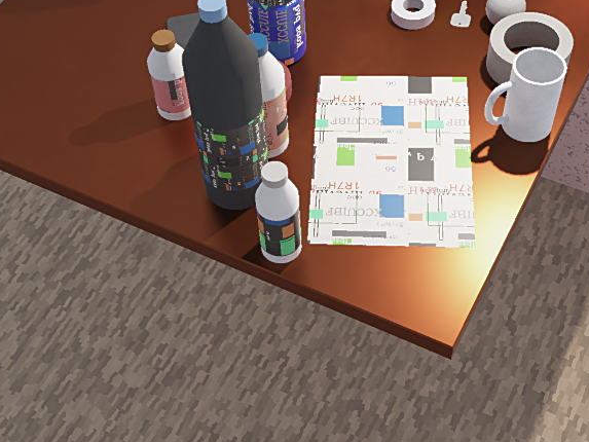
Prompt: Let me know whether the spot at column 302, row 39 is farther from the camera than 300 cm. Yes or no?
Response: No.

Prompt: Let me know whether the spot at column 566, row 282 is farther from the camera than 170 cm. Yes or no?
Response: Yes.

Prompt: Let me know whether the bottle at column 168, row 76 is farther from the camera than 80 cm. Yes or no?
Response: Yes.

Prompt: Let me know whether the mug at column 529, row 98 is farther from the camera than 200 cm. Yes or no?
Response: No.

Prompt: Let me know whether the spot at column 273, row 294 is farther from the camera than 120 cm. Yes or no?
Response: Yes.

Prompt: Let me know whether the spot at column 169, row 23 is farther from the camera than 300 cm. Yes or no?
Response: No.

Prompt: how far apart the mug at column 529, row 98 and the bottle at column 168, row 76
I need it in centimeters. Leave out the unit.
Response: 47

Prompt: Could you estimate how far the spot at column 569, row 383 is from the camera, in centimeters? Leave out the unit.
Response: 210

